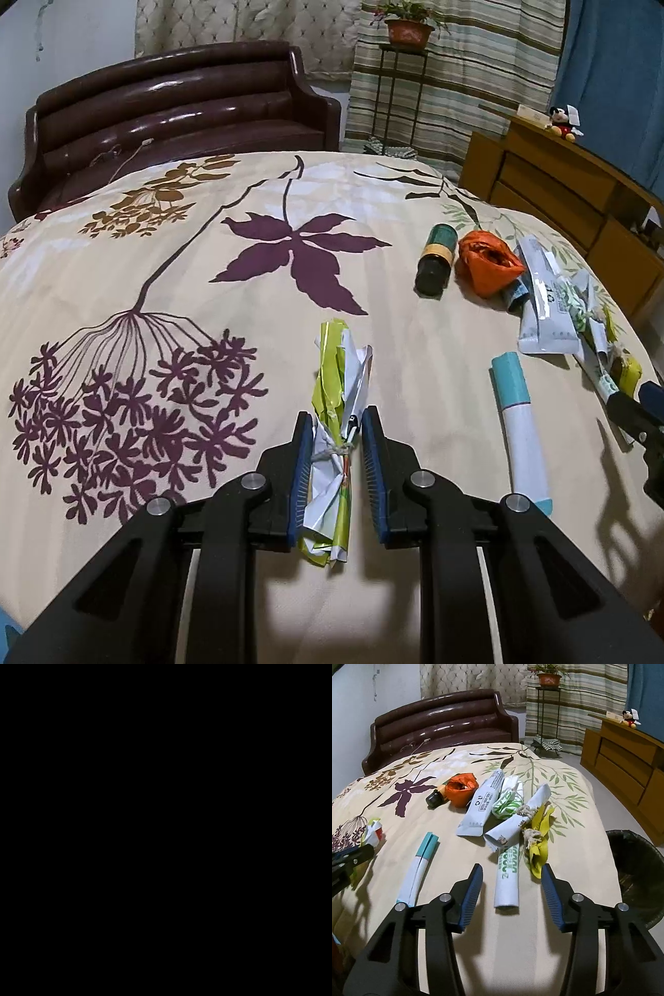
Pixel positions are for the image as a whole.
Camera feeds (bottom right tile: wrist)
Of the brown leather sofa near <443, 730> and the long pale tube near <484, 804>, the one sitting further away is the brown leather sofa.
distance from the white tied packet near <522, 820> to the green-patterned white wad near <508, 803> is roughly 3.0 centimeters
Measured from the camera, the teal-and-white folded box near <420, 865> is 14.1 centimeters away.
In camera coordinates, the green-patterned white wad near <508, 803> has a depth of 17.2 centimeters.
